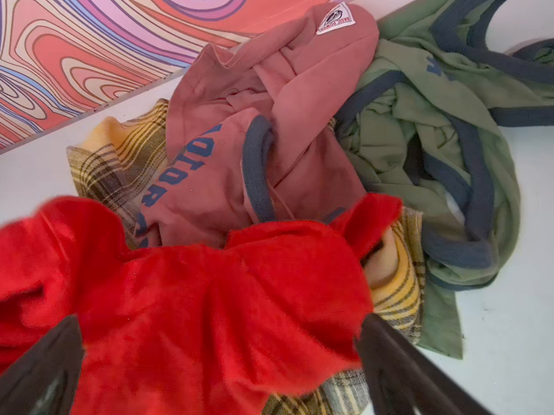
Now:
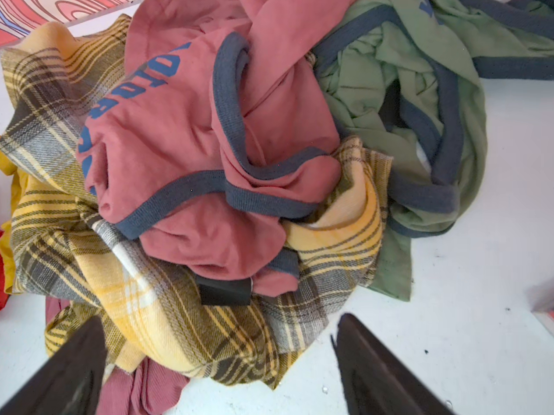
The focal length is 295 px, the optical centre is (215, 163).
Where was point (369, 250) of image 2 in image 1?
[408, 309]
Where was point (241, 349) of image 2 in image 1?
[294, 413]
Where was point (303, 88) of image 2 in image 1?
[327, 153]
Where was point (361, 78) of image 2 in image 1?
[382, 136]
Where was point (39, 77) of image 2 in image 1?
[101, 173]
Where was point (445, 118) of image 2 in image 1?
[470, 168]
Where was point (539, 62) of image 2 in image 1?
out of view
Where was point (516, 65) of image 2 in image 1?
[533, 114]
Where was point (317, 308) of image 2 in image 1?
hidden
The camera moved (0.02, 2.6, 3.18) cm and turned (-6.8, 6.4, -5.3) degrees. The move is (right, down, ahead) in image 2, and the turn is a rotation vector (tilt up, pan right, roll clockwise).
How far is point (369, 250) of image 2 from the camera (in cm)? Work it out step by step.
Match in image 1: (408, 309)
Lens distortion: small, but non-square pixels can throw off triangulation
Depth ≈ 20.2 cm
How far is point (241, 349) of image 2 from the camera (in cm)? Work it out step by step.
Match in image 1: (294, 413)
Lens distortion: small, but non-square pixels can throw off triangulation
Depth ≈ 20.2 cm
